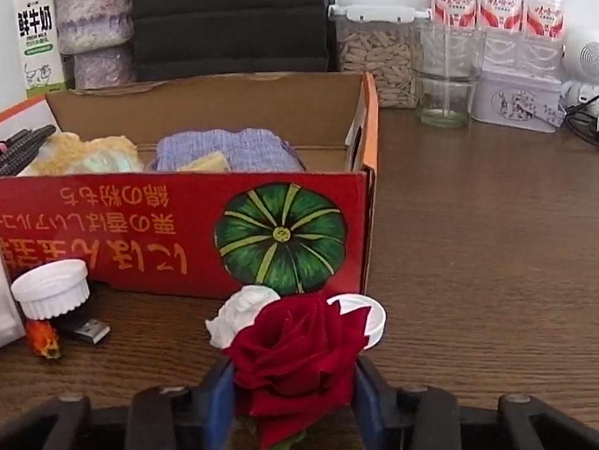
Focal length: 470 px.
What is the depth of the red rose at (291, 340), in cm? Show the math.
Actual size ≈ 3.8 cm
Endpoints: (270, 302), (332, 411)
Size in the image = √((332 - 270)² + (411 - 302)²) = 125 px
Depth = focal length × actual size / size in the image = 470 × 3.8 / 125 = 14.3 cm
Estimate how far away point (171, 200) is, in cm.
20.3
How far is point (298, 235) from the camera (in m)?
0.204
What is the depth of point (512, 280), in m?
0.241
